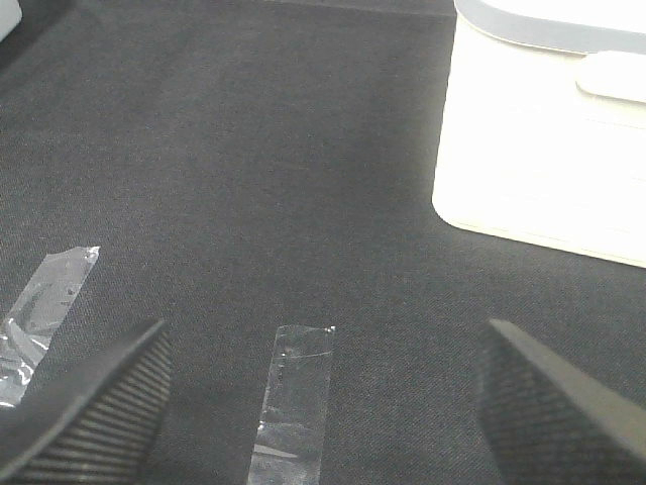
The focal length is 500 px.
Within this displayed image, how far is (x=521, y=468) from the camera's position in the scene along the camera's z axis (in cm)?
9.9

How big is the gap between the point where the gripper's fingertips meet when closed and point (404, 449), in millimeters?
248

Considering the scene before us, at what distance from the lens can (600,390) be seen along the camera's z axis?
8.7 cm

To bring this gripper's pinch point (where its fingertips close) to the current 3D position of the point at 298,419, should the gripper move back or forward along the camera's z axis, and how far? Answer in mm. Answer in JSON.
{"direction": "forward", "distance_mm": 224}

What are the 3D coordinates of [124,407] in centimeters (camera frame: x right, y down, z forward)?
(-3.7, 3.4, 9.5)

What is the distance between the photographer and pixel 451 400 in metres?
0.355

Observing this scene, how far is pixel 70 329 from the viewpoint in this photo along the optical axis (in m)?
0.384

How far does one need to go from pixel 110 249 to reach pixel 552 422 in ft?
1.348

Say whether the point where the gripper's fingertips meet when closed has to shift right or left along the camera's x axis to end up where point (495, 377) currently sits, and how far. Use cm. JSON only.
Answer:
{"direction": "right", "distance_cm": 3.7}

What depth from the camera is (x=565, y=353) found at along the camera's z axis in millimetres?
379

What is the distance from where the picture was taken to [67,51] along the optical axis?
62.6cm

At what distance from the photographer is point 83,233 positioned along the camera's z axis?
44.3 cm

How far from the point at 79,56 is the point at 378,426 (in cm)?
55.1

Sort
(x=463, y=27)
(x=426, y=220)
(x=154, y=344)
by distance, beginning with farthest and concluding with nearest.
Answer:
(x=426, y=220) → (x=463, y=27) → (x=154, y=344)

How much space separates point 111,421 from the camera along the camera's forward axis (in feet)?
0.295

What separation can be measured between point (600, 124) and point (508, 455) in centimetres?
29.2

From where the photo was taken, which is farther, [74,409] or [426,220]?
[426,220]

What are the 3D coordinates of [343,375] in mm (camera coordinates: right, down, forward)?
(15, 108, 365)

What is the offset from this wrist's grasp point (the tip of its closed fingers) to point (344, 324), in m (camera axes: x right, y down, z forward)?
(0.016, 0.046, 0.270)

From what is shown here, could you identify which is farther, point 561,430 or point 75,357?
point 75,357

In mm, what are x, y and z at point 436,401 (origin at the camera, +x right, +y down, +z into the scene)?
(79, 123, 354)

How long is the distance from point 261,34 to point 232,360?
0.449 meters

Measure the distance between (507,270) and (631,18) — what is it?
8.20 inches

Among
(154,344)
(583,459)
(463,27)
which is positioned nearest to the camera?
(583,459)

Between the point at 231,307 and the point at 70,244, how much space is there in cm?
15.7

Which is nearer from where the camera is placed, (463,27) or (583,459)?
(583,459)

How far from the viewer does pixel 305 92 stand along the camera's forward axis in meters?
0.581
